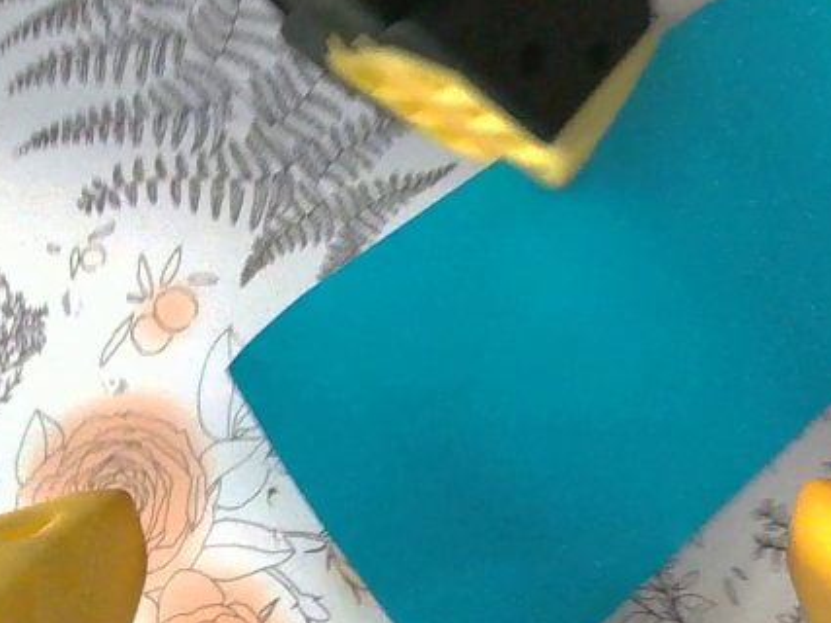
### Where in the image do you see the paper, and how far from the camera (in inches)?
(650, 333), 6.9 inches

